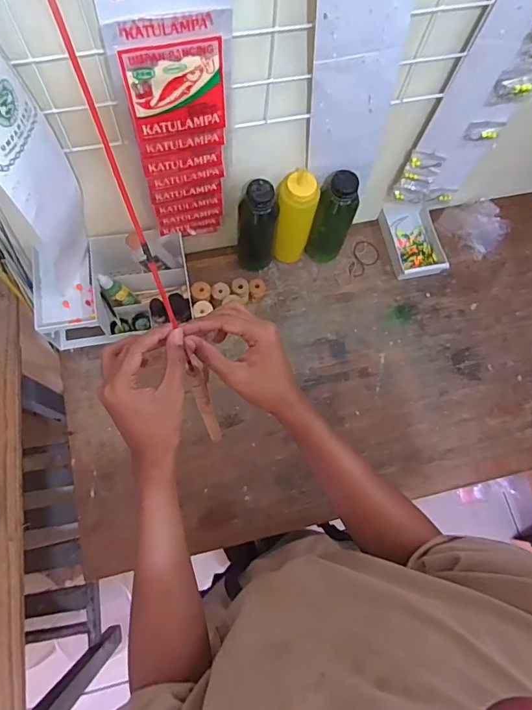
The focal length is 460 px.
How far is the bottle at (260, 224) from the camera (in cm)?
73.9
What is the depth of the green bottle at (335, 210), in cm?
75.0
